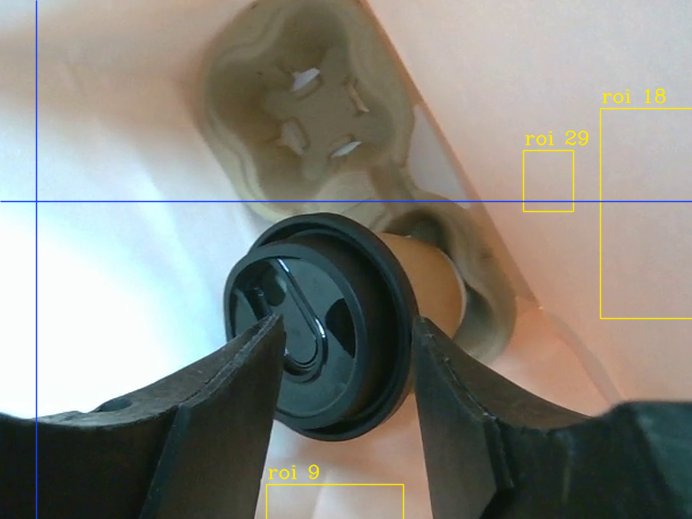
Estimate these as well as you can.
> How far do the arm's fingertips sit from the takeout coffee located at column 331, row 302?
approximately 34 millimeters
